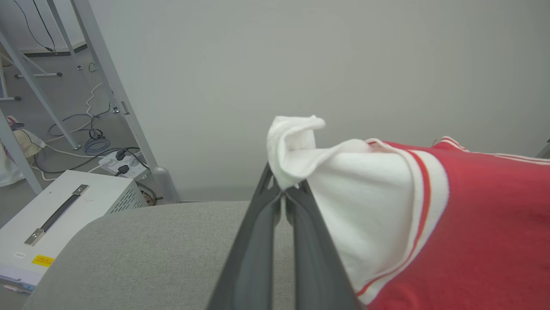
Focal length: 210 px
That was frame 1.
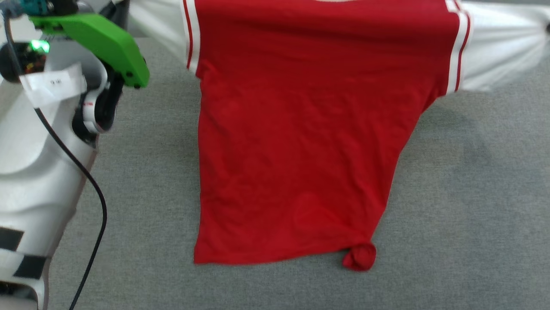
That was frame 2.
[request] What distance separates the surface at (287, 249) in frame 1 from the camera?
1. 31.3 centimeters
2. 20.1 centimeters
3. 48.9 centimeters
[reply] 1
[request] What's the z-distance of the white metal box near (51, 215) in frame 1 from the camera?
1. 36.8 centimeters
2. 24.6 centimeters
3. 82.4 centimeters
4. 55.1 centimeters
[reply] 4
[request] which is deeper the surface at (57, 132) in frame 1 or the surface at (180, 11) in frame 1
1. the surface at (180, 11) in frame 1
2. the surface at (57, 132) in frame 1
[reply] 2
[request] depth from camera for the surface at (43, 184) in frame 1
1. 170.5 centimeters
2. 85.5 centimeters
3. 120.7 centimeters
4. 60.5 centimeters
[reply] 2
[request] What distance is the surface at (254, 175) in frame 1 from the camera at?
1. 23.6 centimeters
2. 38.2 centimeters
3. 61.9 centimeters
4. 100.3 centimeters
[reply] 3
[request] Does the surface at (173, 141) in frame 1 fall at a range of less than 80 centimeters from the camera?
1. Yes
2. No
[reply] 1
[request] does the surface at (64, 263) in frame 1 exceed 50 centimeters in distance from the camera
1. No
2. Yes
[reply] 1
